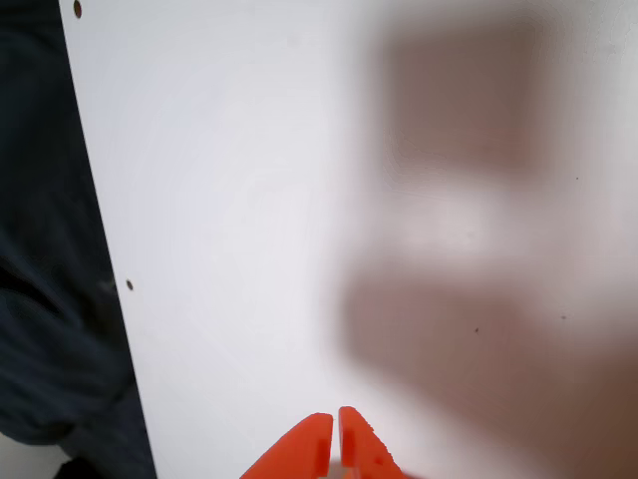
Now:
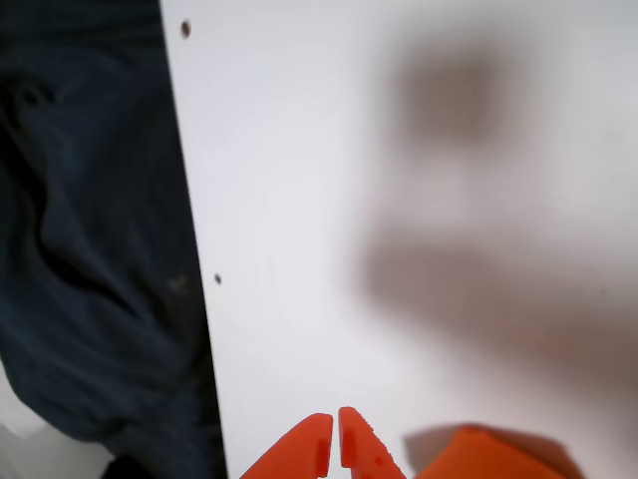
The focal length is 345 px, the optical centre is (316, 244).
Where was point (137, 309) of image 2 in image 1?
[65, 312]
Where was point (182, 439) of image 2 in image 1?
[130, 445]
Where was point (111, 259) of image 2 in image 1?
[33, 257]
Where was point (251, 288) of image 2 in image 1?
[160, 298]
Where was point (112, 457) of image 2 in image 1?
[67, 458]
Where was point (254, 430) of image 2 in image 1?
[178, 449]
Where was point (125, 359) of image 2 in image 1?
[57, 364]
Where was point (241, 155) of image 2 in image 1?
[136, 146]
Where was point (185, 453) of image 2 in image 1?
[135, 459]
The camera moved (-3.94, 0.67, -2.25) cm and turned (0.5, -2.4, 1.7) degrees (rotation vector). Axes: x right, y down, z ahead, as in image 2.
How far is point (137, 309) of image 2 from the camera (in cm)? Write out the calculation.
In image 1: (65, 312)
Lens distortion: small
With the camera's turn undone = (65, 312) rotated by (-0.5, 2.4, -1.7) degrees = (88, 320)
Shift in x = 88 - 137 = -49 px
Pixels from centre = 88 - 316 = -228 px
Depth = (focal length * move right - pixels from centre * move ahead) / shift = (345 * (-3.94) - (-228) * (-2.25)) / (-49) = (-1359.3 - 513) / (-49) = -1872.3 / (-49) = 38.2 cm
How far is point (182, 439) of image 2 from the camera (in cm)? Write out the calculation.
In image 1: (130, 445)
Lens distortion: small
With the camera's turn undone = (130, 445) rotated by (-0.5, 2.4, -1.7) degrees = (153, 450)
Shift in x = 153 - 182 = -29 px
Pixels from centre = 153 - 316 = -163 px
Depth = (focal length * move right - pixels from centre * move ahead) / shift = (345 * (-3.94) - (-163) * (-2.25)) / (-29) = (-1359.3 - 366.75) / (-29) = -1726.05 / (-29) = 59.5 cm
